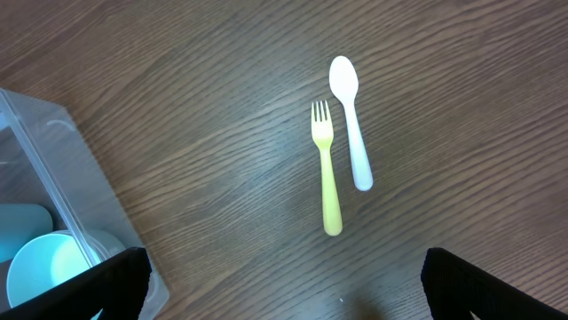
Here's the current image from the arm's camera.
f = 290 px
For alignment with the yellow fork at (322, 128), what lateral step should the arm take (m)? Answer in JSON. Positive means left.
Answer: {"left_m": -0.048}
If I wanted my jaws lined up with the white handle at (359, 160), how far would I slide sideways (m)? Answer in JSON. Use signs: + is left.
Answer: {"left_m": -0.091}
how far ahead along the gripper direction is the white handle at (359, 160)
Give it in m. Answer in JSON.
Answer: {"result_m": 0.239}
Tool tip moves 0.47 meters along its heading. Still short of the yellow fork at (322, 128) afterwards? Answer in JSON.
Answer: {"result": false}
